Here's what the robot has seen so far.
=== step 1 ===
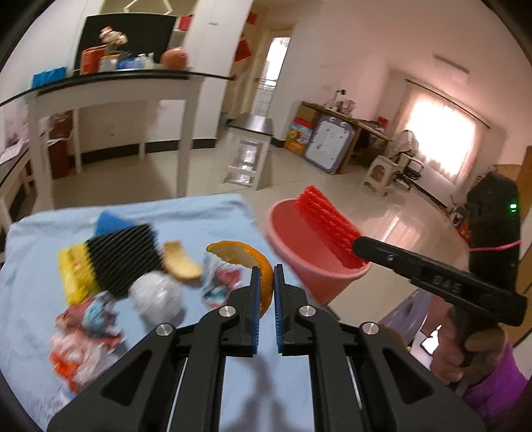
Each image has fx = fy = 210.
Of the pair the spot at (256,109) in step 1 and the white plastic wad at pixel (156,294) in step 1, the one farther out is the spot at (256,109) in step 1.
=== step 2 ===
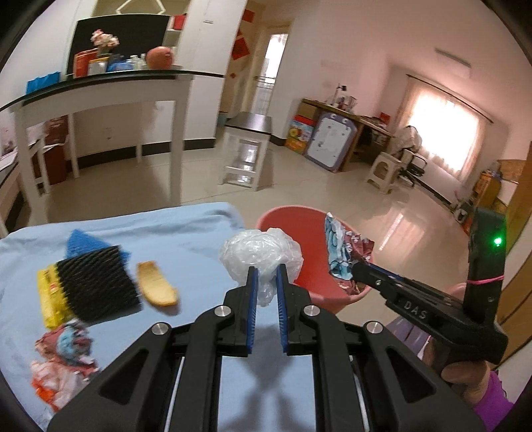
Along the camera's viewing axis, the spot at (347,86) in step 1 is 289 cm out.
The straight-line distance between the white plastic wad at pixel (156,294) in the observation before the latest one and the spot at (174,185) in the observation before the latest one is 129 cm.
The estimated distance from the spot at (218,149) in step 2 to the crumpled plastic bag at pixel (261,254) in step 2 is 217 cm.
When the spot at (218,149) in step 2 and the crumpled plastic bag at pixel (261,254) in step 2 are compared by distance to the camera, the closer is the crumpled plastic bag at pixel (261,254) in step 2.
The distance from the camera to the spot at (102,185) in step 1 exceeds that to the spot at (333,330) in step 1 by 102 cm.
